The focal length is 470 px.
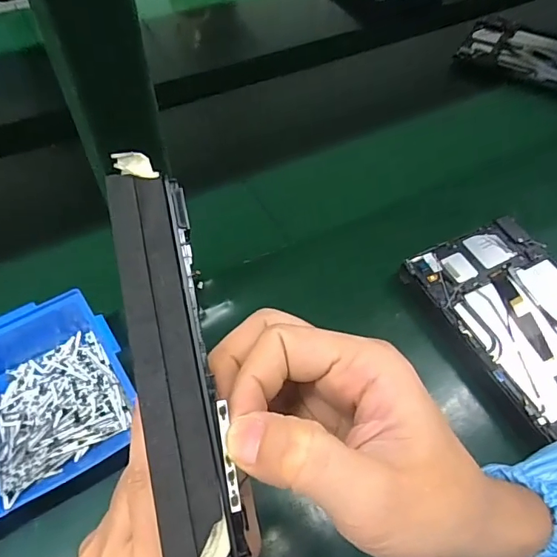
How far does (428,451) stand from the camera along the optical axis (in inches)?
6.51

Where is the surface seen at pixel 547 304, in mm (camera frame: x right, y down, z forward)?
(270, 26, 467)

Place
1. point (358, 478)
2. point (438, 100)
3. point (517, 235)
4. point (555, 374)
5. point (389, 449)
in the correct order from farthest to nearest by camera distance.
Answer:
1. point (438, 100)
2. point (517, 235)
3. point (555, 374)
4. point (389, 449)
5. point (358, 478)

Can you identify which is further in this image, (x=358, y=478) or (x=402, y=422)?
(x=402, y=422)

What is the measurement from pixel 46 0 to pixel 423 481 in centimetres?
25.2

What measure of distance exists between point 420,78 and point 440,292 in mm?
476

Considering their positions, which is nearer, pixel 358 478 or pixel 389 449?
pixel 358 478

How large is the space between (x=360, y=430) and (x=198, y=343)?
68 mm

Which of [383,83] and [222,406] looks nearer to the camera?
[222,406]

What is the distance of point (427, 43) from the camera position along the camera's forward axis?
76.9 cm

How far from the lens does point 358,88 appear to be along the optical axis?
2.732 ft

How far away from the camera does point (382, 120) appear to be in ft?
2.735

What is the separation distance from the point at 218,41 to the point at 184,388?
1.188m

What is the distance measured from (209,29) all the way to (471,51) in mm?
661

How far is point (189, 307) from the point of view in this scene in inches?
6.94

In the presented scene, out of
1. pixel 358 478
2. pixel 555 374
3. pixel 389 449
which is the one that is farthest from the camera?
pixel 555 374

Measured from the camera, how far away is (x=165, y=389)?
0.527ft

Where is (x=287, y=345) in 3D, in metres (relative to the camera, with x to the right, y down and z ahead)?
(0.004, 0.026, 0.182)

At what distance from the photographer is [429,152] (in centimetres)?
62.3

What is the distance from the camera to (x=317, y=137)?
0.879 meters

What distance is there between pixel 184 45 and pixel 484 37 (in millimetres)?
721

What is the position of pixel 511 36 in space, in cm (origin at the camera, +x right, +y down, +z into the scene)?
(38.3, -39.5, 79.0)

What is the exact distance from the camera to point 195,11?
1144mm
